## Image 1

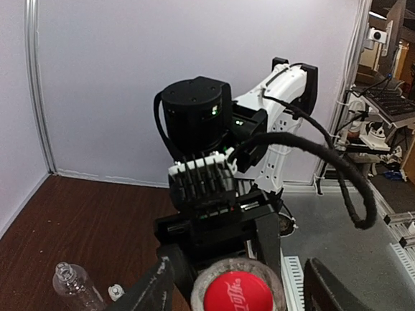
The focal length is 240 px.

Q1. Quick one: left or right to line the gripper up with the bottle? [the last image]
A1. Left

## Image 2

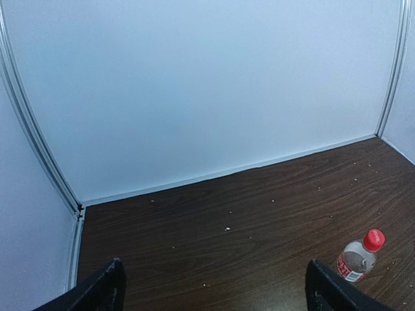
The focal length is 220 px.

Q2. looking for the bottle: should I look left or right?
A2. Right

